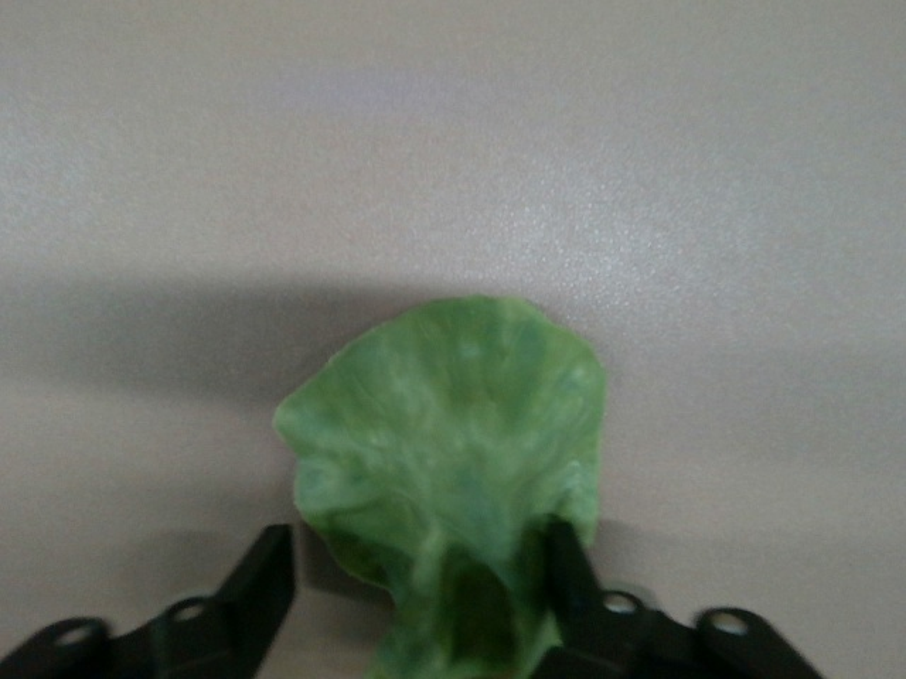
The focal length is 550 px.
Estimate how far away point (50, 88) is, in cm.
14.1
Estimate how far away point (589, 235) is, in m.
0.144
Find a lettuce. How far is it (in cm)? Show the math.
Location: (445, 434)
Edge pixels: (295, 487), (596, 487)
Size in the image = 596 − 295 = 301 px
True size ≈ 7.7 cm
Distance from the camera = focal length × true size ÷ size in the image = 550 × 7.7 ÷ 301 = 14.1 cm
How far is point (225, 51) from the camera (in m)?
0.140
